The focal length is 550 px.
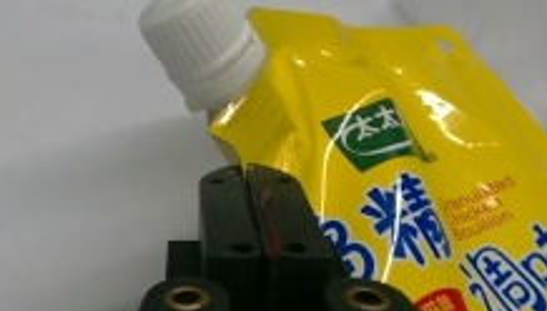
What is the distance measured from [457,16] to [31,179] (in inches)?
7.92

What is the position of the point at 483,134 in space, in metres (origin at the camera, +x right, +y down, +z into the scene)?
(0.058, -0.006, 0.163)

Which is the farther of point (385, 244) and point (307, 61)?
point (307, 61)

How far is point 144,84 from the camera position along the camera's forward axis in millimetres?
207

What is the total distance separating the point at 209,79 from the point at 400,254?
0.182 ft

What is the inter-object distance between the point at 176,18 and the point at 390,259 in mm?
65

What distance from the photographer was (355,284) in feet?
0.252

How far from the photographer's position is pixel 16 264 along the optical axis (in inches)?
5.62

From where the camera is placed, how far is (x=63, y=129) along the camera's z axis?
18.1 cm

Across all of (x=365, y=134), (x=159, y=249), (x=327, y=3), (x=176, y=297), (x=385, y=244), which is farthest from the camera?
(x=327, y=3)

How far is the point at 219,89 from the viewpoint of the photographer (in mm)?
126

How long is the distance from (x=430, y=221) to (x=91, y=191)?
101 mm

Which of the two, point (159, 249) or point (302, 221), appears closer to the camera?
point (302, 221)

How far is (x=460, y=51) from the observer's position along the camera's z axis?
0.200m

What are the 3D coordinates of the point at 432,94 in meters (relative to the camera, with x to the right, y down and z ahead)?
(0.046, -0.018, 0.172)

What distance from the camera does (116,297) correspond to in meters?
0.145

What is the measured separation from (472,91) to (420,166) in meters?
0.060

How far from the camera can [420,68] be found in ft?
0.591

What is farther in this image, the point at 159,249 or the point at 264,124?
the point at 159,249

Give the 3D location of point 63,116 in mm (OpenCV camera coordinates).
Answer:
(-74, -14, 185)

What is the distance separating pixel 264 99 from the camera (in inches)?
5.06

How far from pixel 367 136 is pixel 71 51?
132 mm

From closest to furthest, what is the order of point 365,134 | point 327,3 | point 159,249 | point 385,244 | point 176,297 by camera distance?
point 176,297, point 385,244, point 365,134, point 159,249, point 327,3
